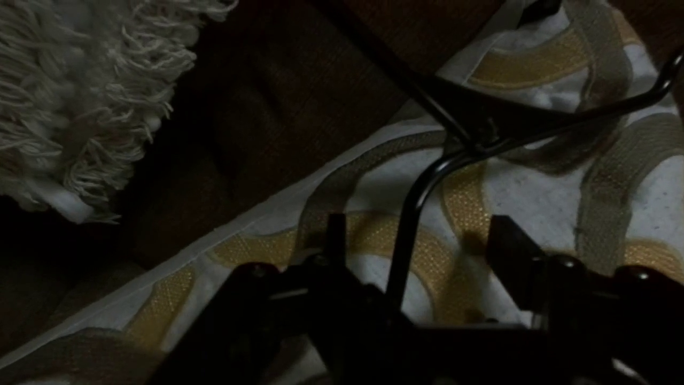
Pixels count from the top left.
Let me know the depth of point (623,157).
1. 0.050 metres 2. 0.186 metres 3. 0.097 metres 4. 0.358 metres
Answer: 2
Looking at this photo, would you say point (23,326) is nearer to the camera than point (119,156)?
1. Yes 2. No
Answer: 2
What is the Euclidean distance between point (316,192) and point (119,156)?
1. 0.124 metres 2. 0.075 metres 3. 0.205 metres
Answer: 1
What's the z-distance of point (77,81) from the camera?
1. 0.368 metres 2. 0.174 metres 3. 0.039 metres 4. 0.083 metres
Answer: 2
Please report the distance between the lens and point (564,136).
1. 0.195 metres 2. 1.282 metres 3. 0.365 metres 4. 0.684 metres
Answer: 1
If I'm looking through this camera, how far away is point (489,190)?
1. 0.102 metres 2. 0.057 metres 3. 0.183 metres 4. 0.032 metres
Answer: 3
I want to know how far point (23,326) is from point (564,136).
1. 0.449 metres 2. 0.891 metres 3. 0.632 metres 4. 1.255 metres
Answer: 1
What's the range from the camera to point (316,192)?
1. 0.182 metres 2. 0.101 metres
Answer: 1
